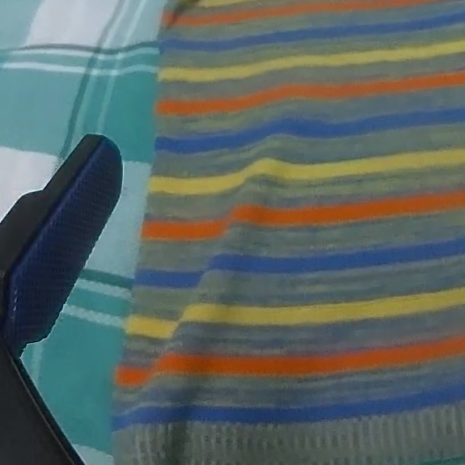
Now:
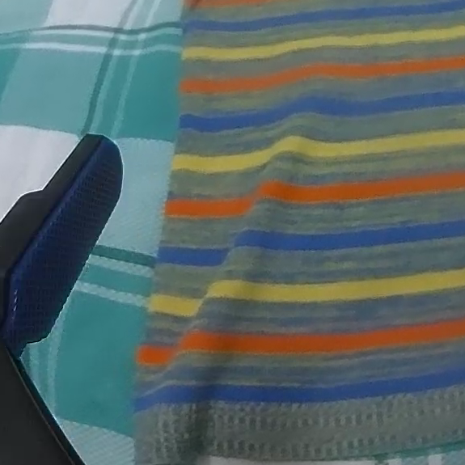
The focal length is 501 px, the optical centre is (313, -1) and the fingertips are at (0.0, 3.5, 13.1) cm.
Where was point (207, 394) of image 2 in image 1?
[182, 415]
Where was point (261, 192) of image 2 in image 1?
[235, 216]
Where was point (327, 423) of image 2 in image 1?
[302, 443]
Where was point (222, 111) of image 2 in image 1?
[198, 132]
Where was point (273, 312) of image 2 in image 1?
[247, 334]
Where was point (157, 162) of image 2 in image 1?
[134, 184]
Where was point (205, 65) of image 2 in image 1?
[181, 86]
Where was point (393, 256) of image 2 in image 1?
[367, 279]
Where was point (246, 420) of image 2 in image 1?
[222, 440]
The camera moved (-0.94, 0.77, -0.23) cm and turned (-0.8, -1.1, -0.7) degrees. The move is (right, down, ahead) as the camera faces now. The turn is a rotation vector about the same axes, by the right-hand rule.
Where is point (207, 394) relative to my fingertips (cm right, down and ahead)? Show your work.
Same point in image 1: (182, 415)
Lens distortion: too large to triangulate
Estimated depth ≈ 16.0 cm
Right of the camera ≈ -4.5 cm
Down from the camera ≈ 16.8 cm
From the fingertips = (right, down, depth) − fingertips = (-4.5, 16.8, 16.0) − (0.0, 3.5, 13.1) = (-4.5, 13.3, 2.9) cm
Would the fingertips close on that exact spot? no
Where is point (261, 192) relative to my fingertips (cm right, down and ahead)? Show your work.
Same point in image 1: (235, 216)
Lens distortion: too large to triangulate
Estimated depth ≈ 23.3 cm
Right of the camera ≈ -2.6 cm
Down from the camera ≈ 9.5 cm
From the fingertips = (right, down, depth) − fingertips = (-2.6, 9.5, 23.3) − (0.0, 3.5, 13.1) = (-2.6, 6.0, 10.2) cm
Would the fingertips close on that exact spot? no
